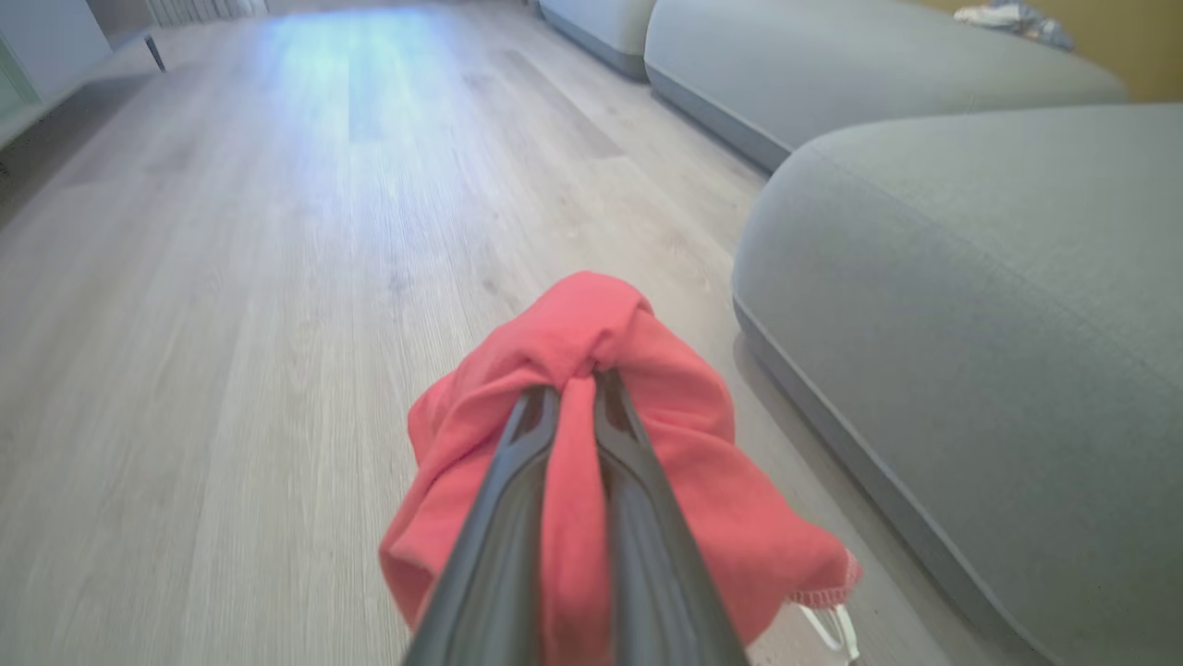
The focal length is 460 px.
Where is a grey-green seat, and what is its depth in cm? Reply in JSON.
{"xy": [958, 257], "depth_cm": 35.7}
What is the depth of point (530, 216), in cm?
100.6
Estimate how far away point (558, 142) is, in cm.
130.2
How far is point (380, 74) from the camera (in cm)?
176.8
